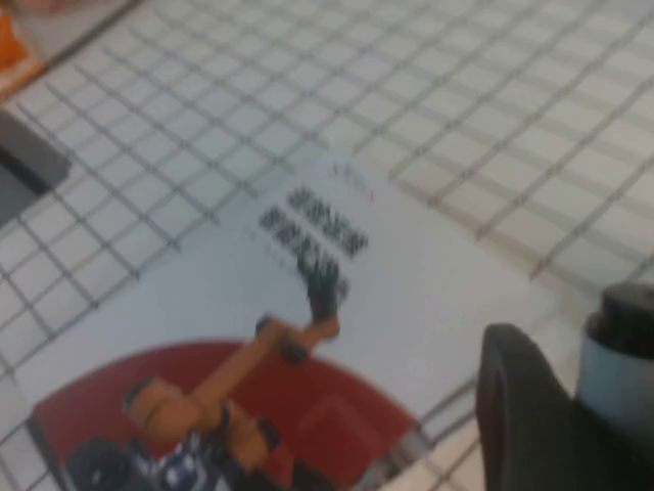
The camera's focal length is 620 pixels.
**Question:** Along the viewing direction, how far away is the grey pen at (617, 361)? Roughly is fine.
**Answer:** Approx. 0.10 metres

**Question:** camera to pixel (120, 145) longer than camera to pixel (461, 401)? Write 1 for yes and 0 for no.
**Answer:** 1

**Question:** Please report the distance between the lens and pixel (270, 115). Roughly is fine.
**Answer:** Approx. 0.53 metres

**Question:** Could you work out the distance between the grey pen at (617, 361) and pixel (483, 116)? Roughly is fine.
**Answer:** Approx. 0.41 metres

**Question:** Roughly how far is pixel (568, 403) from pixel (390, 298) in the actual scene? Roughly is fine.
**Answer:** Approx. 0.28 metres

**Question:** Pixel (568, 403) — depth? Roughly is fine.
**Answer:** Approx. 0.09 metres

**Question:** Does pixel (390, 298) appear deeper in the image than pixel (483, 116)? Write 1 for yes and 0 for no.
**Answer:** 0

